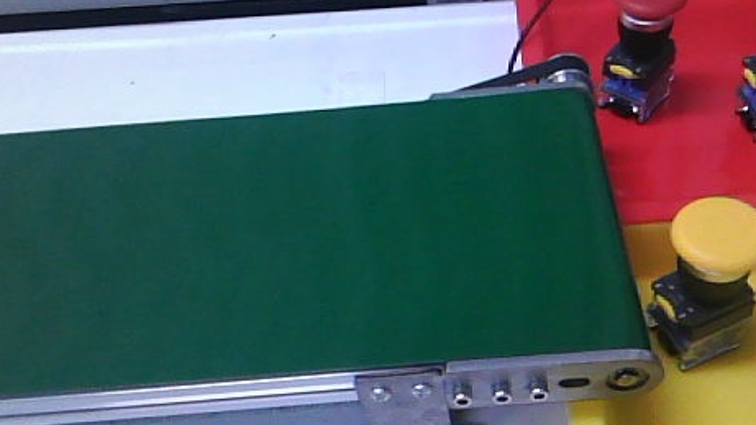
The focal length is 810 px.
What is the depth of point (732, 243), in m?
0.31
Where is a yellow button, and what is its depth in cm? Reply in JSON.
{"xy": [719, 233], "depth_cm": 31.6}
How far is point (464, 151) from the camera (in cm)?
36.4
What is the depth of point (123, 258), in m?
0.34
